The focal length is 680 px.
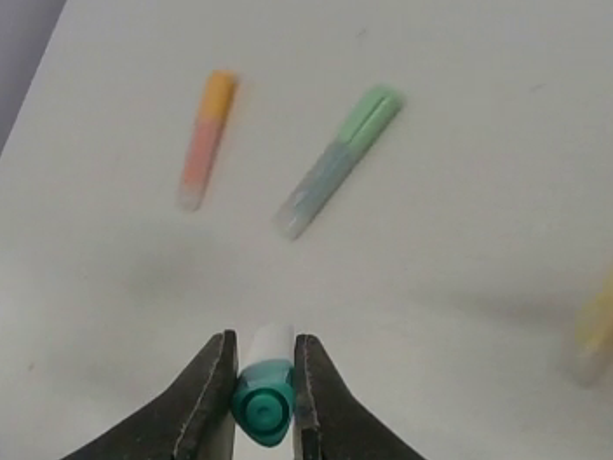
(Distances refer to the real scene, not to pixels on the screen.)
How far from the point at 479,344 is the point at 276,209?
0.620ft

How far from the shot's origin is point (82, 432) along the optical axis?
0.532m

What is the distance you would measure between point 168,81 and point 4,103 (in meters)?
0.338

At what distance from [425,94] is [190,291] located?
222 mm

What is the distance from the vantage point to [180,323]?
508mm

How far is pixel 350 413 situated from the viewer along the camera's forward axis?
98 mm

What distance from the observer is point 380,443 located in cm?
8.7

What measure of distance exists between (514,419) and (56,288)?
1.495 ft

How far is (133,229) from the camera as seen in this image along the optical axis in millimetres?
591

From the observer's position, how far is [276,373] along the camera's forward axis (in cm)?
12.7

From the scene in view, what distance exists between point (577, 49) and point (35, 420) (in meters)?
0.507

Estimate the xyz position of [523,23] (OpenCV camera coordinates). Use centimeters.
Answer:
(13.0, -12.3, 41.7)

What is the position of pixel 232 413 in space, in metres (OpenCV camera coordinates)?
(-0.013, 0.033, 0.120)

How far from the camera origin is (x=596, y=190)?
0.350m

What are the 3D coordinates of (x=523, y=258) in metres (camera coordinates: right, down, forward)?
(0.114, 0.015, 0.360)

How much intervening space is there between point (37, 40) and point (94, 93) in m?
0.224

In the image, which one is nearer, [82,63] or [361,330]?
[361,330]

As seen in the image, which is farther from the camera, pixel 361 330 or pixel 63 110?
pixel 63 110

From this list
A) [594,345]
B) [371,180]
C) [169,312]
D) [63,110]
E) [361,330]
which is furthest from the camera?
[63,110]

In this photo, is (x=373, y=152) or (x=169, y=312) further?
(x=169, y=312)

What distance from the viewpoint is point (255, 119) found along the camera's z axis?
541 mm

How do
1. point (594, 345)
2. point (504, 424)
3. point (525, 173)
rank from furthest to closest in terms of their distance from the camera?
point (525, 173) > point (504, 424) > point (594, 345)

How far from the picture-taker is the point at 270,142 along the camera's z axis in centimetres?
51.9
